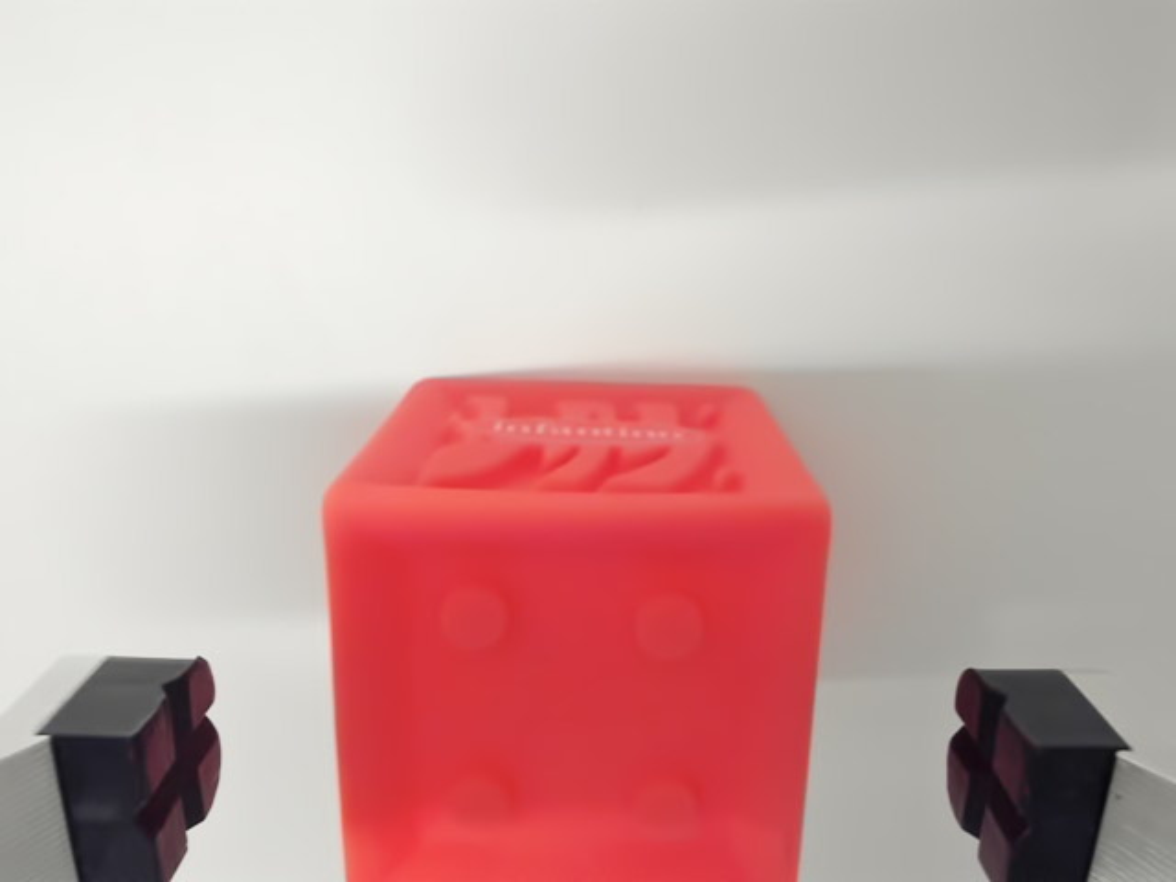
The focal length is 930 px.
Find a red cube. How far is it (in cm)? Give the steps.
Location: (577, 568)
Edge pixels: (333, 630), (818, 630)
Size in the image = 818 − 333 = 485 px
True size ≈ 5.3 cm
Distance = focal length × true size ÷ size in the image = 930 × 5.3 ÷ 485 = 10.2 cm
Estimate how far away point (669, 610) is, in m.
0.100
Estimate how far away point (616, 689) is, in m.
0.104
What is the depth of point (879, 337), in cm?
14.1
